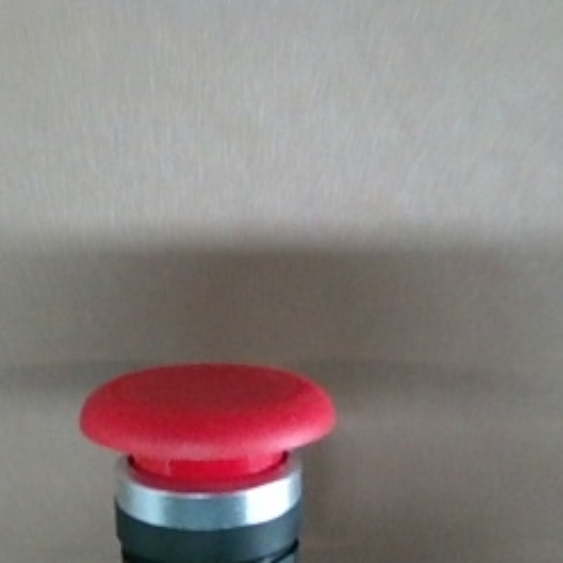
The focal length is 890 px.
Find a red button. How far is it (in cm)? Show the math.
Position in the image: (194, 422)
Edge pixels: (80, 425), (331, 425)
Size in the image = 331 - 80 = 251 px
Real size ≈ 3.8 cm
Distance = focal length × real size / size in the image = 890 × 3.8 / 251 = 13.5 cm
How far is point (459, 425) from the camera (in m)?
0.169
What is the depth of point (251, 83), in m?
0.160
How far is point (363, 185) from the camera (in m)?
0.162
